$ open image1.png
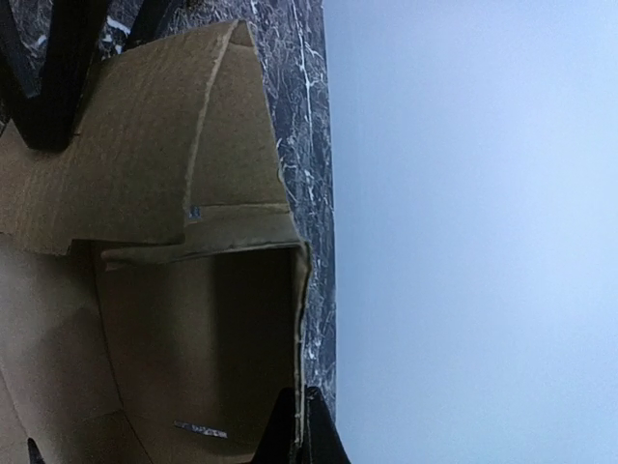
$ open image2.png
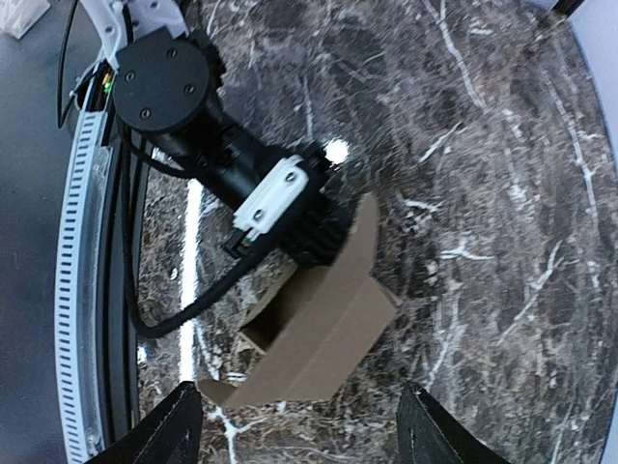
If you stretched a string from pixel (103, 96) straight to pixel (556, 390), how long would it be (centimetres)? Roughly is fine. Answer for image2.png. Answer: 75 centimeters
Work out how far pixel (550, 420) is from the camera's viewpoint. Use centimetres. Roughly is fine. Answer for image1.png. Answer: 40 centimeters
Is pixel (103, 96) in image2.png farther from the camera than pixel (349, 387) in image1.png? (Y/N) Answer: N
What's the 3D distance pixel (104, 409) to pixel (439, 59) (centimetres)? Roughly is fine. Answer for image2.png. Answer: 63 centimeters
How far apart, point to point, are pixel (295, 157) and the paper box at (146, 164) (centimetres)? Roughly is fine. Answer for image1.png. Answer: 35 centimeters
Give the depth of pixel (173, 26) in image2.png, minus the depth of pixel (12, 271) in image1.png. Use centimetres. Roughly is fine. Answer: 7 centimeters
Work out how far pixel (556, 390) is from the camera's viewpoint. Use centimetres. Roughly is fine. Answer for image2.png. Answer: 32 centimeters
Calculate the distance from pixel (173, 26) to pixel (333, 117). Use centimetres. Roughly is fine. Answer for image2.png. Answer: 22 centimeters
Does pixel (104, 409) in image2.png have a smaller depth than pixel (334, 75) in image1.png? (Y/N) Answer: Y
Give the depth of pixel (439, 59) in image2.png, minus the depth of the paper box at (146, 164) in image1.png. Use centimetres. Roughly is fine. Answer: 32 centimeters
